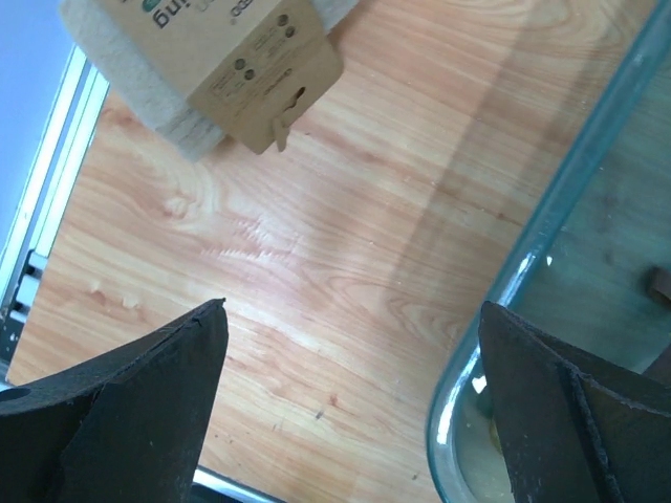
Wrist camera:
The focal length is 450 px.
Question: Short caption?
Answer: Gripper above a wood-grain tabletop

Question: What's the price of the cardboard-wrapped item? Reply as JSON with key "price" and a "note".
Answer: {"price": null, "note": "can't tell from the photo"}

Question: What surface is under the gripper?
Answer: light wood-grain surface

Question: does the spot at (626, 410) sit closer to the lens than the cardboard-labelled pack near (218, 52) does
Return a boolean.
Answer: true

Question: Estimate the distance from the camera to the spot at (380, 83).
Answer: Roughly 283 millimeters.

